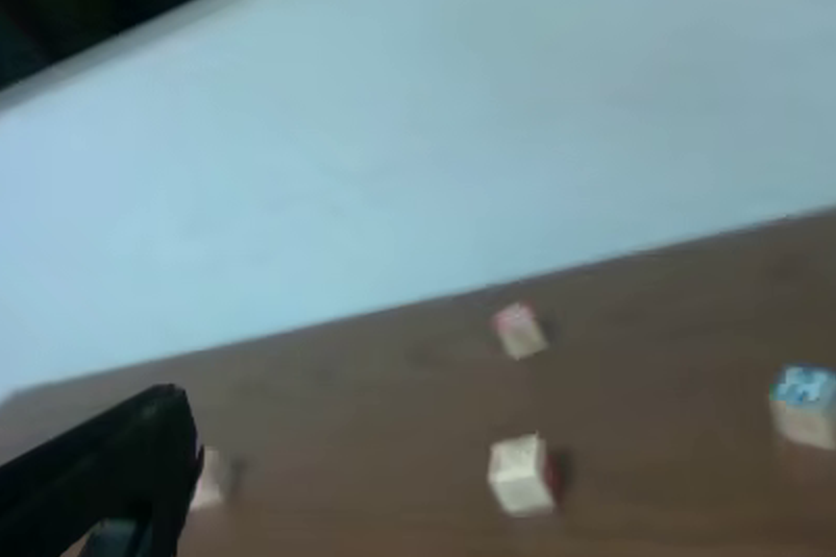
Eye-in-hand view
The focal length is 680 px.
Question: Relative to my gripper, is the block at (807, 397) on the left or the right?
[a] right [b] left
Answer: [a] right

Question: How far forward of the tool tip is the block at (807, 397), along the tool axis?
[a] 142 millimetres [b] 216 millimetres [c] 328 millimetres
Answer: [b] 216 millimetres

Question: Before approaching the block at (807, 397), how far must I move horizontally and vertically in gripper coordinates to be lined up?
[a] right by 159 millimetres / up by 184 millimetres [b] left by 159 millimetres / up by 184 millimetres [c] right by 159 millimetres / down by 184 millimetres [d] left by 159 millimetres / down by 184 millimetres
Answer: [c] right by 159 millimetres / down by 184 millimetres

